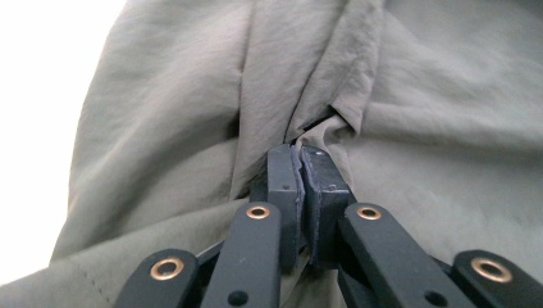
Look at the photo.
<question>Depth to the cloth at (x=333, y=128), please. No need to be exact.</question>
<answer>Around 14 centimetres.</answer>
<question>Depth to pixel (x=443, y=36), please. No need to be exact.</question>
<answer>Around 17 centimetres.</answer>
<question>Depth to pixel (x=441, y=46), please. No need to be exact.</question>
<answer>Around 17 centimetres.</answer>
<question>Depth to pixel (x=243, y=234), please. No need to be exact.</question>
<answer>Around 7 centimetres.</answer>
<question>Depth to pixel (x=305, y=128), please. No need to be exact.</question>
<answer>Around 14 centimetres.</answer>
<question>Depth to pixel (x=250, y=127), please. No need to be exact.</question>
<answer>Around 13 centimetres.</answer>
